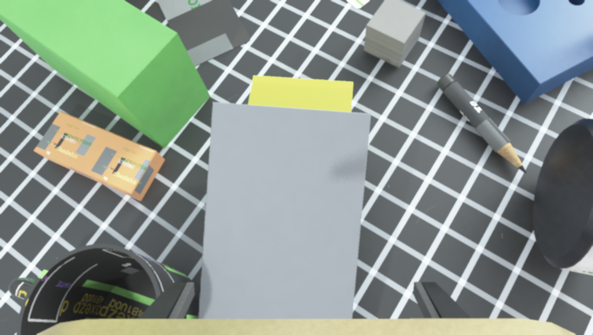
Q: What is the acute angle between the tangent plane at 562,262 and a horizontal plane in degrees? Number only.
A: 90
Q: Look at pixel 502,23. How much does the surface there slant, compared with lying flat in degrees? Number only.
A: 0
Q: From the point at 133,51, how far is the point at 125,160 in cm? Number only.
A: 8
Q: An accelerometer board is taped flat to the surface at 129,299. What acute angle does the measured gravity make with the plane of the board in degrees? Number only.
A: 90
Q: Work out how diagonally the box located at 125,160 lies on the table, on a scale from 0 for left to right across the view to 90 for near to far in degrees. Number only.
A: 24
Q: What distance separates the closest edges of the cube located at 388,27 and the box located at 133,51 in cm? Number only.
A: 12
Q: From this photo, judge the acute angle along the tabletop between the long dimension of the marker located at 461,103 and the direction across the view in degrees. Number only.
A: 59
